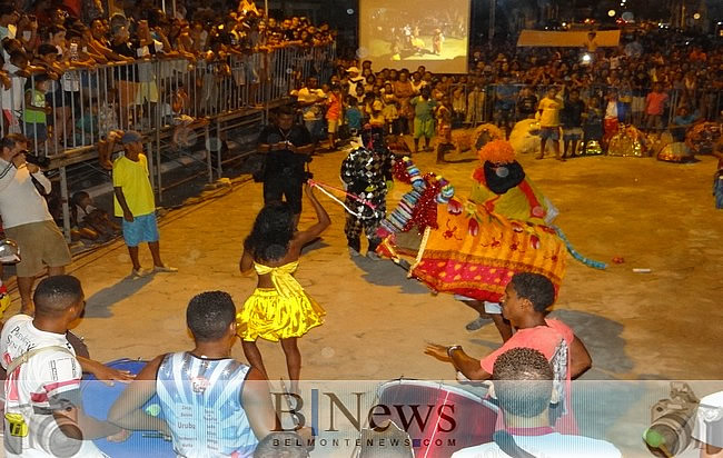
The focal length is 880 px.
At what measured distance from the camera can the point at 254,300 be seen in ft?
18.8

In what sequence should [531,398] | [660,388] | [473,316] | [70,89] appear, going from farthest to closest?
[70,89] → [473,316] → [660,388] → [531,398]

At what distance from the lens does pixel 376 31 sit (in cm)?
2184

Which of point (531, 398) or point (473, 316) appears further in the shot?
point (473, 316)

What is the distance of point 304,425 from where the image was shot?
5570mm

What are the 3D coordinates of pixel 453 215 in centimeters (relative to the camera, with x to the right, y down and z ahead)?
(73, -11, 699)

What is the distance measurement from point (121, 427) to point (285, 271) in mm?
2025

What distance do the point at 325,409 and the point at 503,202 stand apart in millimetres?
2873

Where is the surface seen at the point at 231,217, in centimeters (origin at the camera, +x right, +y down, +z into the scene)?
(-175, -16, 1184)

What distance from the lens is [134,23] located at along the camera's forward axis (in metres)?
12.6

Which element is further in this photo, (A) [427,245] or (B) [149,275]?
(B) [149,275]

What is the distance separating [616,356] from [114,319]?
434 cm

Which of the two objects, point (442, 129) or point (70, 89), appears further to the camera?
point (442, 129)

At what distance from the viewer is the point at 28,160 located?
8.48m

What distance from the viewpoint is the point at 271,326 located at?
223 inches

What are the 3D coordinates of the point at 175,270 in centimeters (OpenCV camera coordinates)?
(-197, 44, 927)

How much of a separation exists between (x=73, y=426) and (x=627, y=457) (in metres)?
3.40

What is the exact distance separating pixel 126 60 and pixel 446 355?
7934mm

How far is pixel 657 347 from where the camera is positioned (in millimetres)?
7238

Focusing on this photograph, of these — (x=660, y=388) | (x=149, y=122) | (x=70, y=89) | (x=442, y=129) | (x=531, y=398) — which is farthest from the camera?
(x=442, y=129)

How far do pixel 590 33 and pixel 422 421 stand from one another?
23.0 meters

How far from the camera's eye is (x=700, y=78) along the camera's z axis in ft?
65.5

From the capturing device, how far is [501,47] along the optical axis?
31.1 metres
